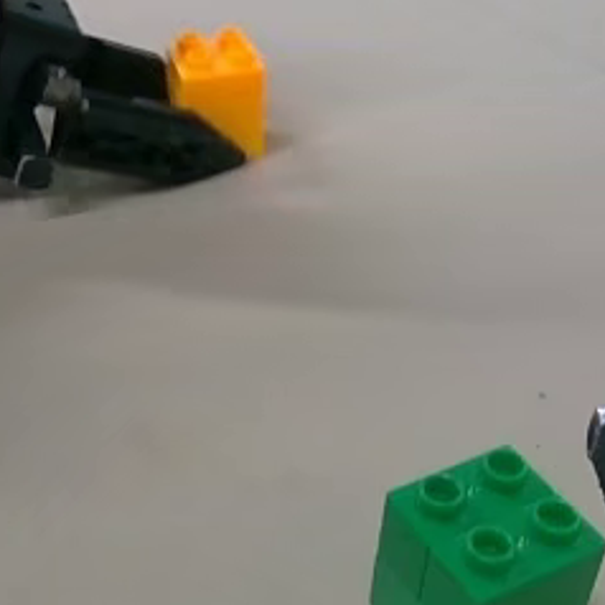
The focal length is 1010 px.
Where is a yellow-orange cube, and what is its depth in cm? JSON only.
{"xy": [217, 74], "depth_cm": 35.8}
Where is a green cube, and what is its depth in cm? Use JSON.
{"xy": [489, 560], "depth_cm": 18.4}
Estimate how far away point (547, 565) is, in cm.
18.8
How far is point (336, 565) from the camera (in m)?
0.232
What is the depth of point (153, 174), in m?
0.362
